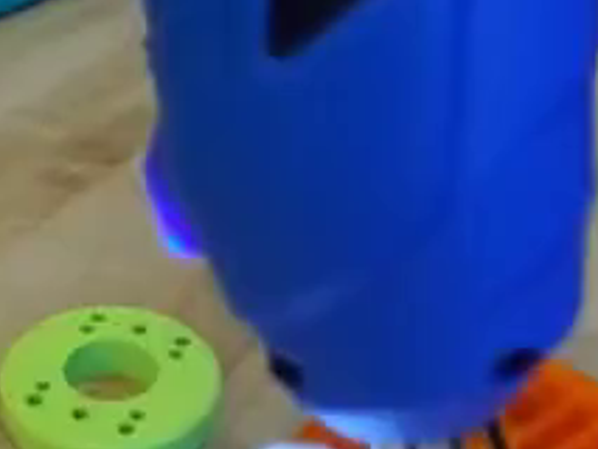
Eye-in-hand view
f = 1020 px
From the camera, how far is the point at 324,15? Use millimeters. 112 millimeters
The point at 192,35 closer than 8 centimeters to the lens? No
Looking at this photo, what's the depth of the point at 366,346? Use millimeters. 131 millimeters
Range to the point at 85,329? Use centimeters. 41.9 centimeters
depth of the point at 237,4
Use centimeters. 11.4 centimeters
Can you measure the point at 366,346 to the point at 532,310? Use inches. 0.9 inches
